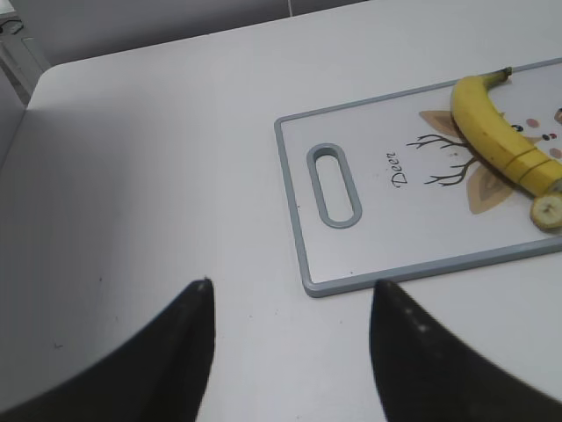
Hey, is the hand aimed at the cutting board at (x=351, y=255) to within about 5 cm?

no

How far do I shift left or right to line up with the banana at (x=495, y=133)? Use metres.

0.186 m right

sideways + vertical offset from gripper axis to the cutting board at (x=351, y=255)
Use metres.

0.056 m right; 0.105 m down

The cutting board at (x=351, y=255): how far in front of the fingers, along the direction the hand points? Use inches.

8.8 in

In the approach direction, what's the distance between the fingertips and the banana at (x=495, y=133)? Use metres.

0.280 m

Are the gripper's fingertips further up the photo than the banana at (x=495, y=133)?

no

